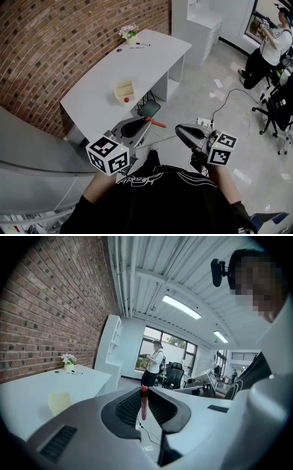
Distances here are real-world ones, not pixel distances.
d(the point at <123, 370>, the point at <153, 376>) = 144 cm.
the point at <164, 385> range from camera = 175 cm.
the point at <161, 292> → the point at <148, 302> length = 66 cm.
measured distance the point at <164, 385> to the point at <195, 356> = 347 cm.
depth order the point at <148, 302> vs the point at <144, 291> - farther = The point at <148, 302>.
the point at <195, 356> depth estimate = 383 cm.
